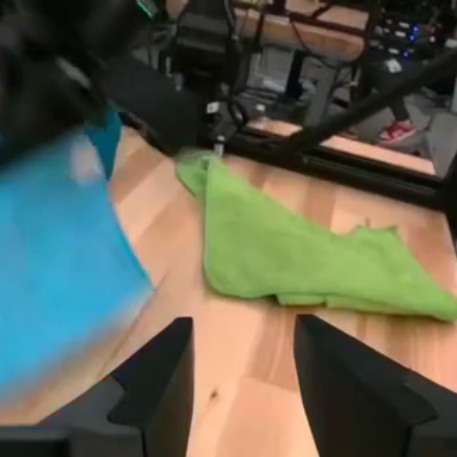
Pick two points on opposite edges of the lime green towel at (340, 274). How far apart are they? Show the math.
Real size ≈ 25.2 cm
Edges: (201, 218), (453, 320)
Size in pixels = √((453 - 201)² + (320 - 218)²) = 272 px
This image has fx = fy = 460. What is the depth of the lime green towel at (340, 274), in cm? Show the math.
Depth = focal length × real size / size in pixels = 460 × 25.2 / 272 = 42.6 cm
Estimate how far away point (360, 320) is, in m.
0.393
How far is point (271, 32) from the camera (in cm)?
155.9
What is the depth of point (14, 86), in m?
0.253
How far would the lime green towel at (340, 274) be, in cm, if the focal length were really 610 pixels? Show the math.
Depth = focal length × real size / size in pixels = 610 × 25.2 / 272 = 56.5 cm
